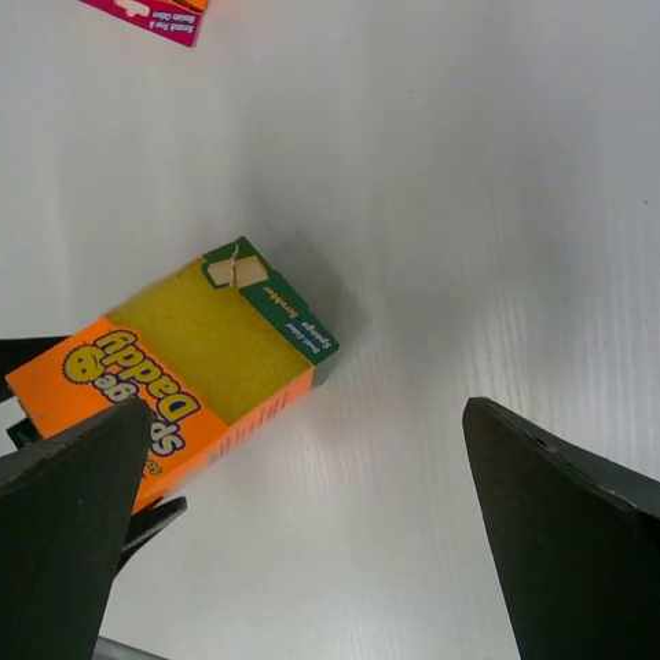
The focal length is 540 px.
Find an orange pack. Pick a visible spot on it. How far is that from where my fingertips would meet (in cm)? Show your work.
Where the fingertips would meet: pixel (303, 407), depth ≈ 14.9 cm
Orange pack: pixel (217, 344), depth ≈ 22.3 cm
Ahead = object depth − fingertip depth = 22.3 − 14.9 = 7.4 cm
Right of the fingertips ≈ -3.7 cm
Down from the fingertips ≈ -1.6 cm
Straight-line distance = √(ahead² + right² + down²) = √(7.4² + (-3.7)² + (-1.6)²) = 8.4 cm
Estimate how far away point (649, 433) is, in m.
0.205
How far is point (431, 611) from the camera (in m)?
0.264
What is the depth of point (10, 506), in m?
0.084
